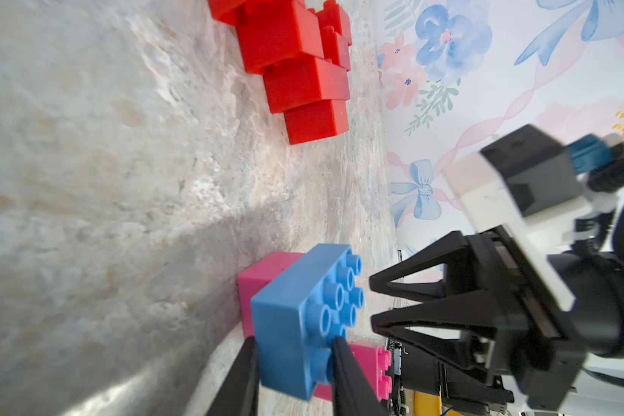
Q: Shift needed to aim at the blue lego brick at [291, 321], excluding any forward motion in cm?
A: left by 0.1 cm, up by 2.1 cm
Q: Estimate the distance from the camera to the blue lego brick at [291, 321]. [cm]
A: roughly 7.9 cm
